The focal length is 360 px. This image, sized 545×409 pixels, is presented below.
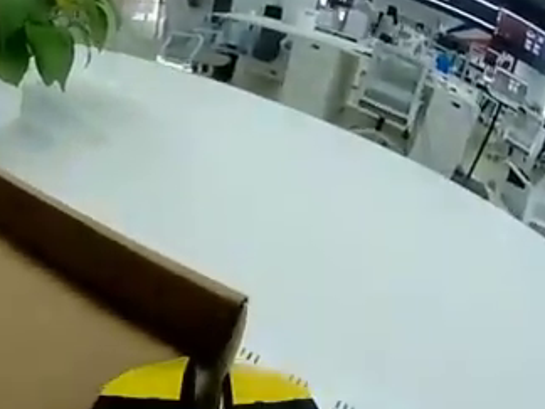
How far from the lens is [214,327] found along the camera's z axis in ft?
0.397

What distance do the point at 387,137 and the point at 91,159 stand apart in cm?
275.2

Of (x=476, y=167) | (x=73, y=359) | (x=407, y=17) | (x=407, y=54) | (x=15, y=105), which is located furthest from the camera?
(x=407, y=17)

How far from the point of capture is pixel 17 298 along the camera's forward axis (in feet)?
0.417

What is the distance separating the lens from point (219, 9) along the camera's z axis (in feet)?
15.503

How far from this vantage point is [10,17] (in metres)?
0.266

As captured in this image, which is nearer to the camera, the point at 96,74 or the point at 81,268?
the point at 81,268

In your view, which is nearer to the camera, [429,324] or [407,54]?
[429,324]

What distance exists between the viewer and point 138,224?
33.0 cm

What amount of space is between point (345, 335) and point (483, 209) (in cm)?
49.9

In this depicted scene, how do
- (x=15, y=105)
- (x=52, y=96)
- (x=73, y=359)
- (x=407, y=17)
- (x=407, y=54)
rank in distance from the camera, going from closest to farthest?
(x=73, y=359) → (x=15, y=105) → (x=52, y=96) → (x=407, y=54) → (x=407, y=17)

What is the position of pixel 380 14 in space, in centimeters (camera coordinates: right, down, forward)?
(191.1, -305.1, 504.6)

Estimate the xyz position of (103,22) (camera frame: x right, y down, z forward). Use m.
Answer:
(-0.240, -0.277, 0.436)

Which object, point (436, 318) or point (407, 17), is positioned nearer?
point (436, 318)

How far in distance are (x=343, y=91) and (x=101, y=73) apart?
261.3 centimetres

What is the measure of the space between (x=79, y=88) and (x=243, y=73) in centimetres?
360.7

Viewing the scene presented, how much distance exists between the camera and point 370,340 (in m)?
0.289

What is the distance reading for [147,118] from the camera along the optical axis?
543 millimetres

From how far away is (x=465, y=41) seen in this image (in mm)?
4945

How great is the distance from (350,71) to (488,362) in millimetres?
2953

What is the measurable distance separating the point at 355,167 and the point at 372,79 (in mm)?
2314

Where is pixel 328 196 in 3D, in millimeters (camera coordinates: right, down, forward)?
(77, -11, 480)

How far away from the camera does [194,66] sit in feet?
8.860
